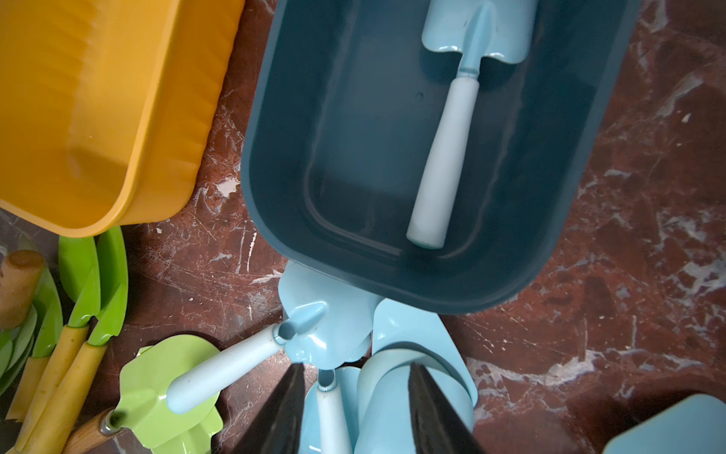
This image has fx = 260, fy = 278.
If you faced the camera, which of your ears, left or right, would be farther from the yellow box near column 112, row 70?
left
Camera's-eye view: which sideways move, right or left, would carry the gripper clear of the pale handle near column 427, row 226?
left
If you counted objects on each side of the photo's vertical midline, which side's count, right or left, would include the yellow box near column 112, row 70?
left
